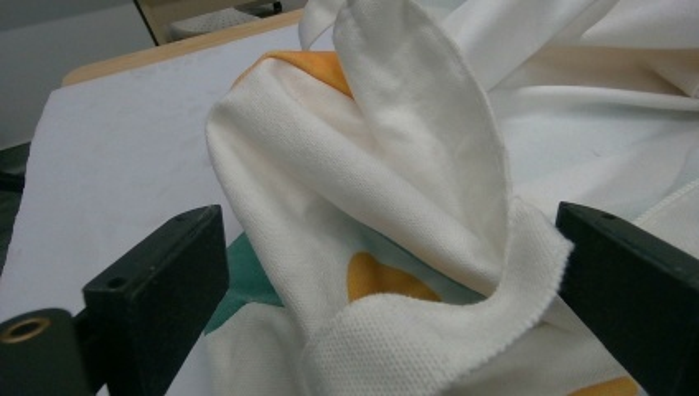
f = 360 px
Depth reading at the spot at pixel 386,75? A rough figure will do.
Around 137 mm.
The white garment at 429,205 — depth? A rough figure will do.
Around 118 mm.
